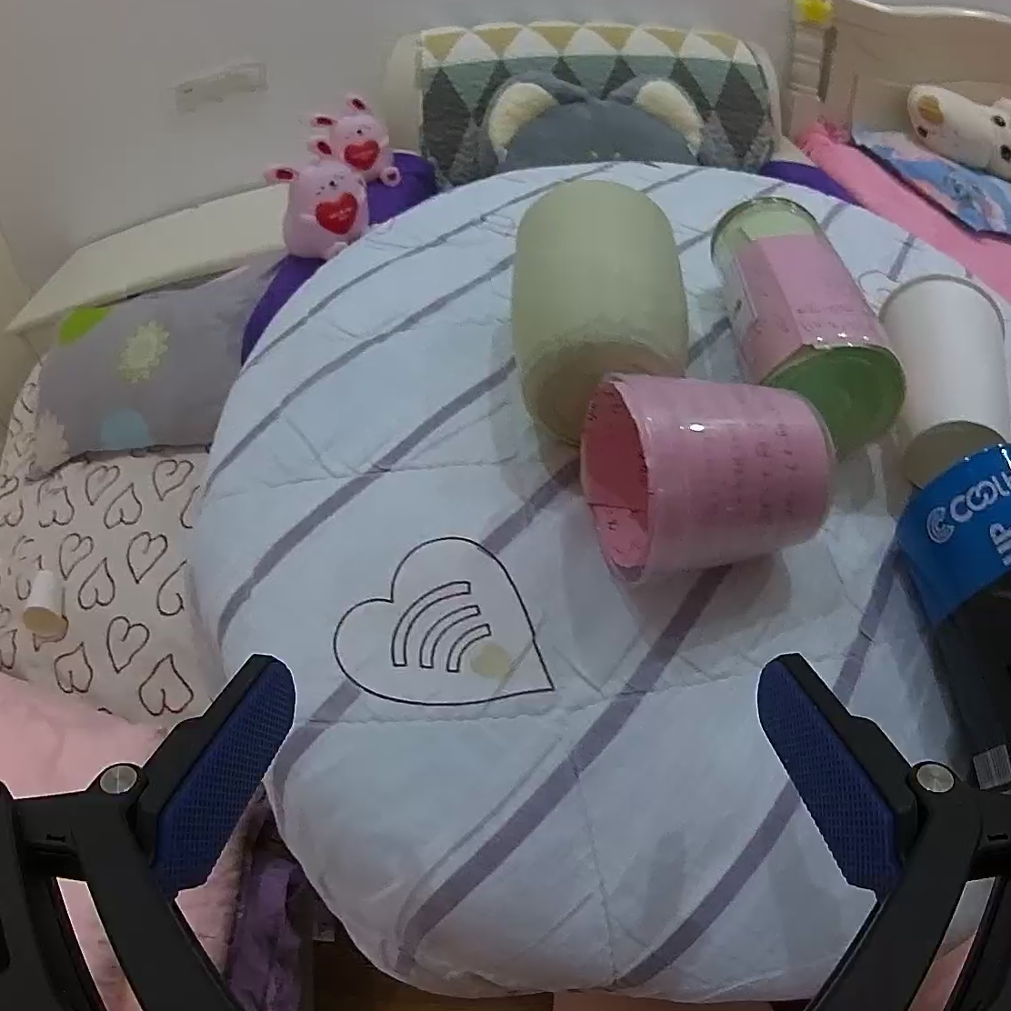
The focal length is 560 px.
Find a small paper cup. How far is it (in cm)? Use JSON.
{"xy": [694, 472], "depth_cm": 14.7}
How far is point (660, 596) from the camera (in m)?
0.179
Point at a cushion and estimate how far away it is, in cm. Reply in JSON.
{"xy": [461, 65], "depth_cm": 78.3}
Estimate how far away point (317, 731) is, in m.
0.157
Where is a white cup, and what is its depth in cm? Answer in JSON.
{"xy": [945, 325], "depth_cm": 18.4}
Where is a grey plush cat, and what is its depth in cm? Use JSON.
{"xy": [542, 119], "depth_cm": 75.9}
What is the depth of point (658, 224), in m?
0.219
